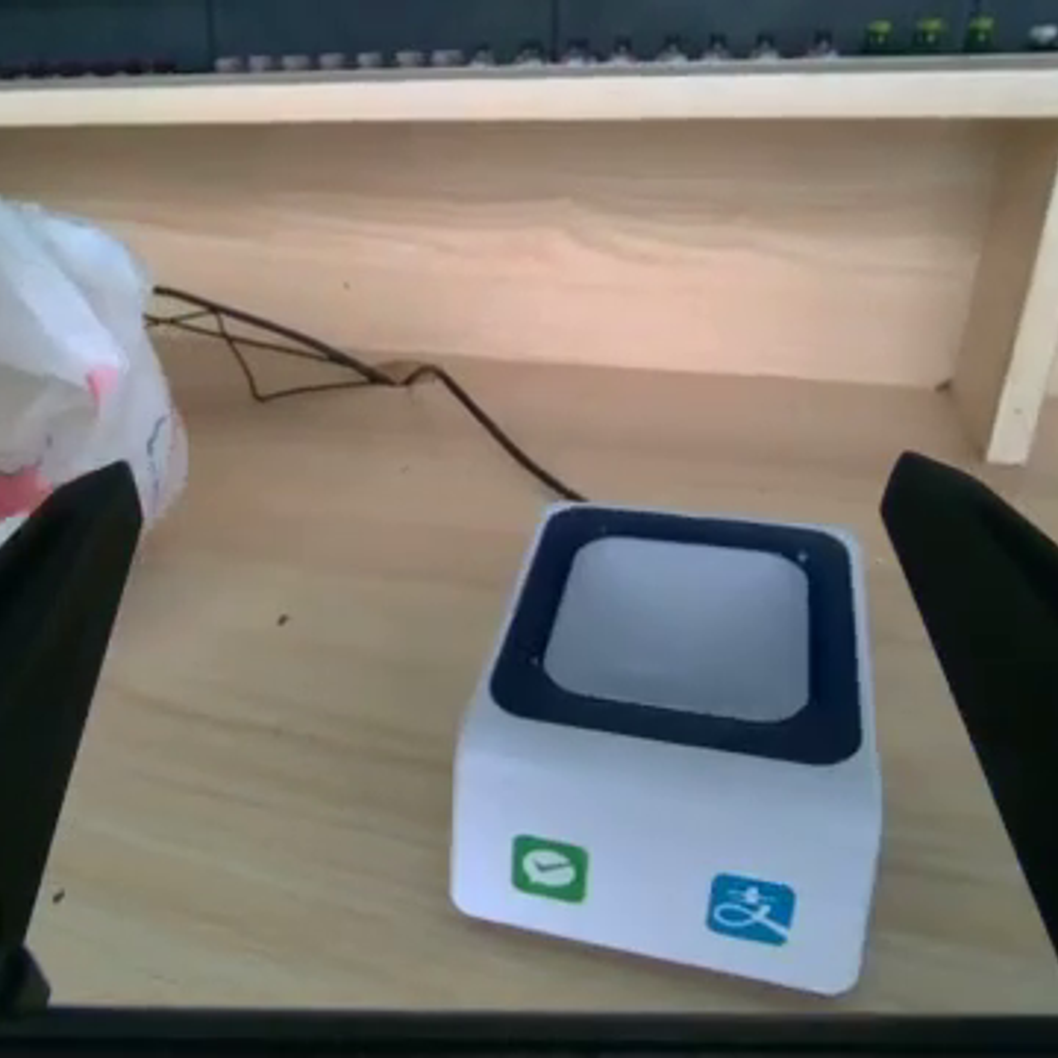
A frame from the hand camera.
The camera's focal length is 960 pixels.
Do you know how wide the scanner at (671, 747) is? 90 mm
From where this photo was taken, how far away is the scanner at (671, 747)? 210 mm
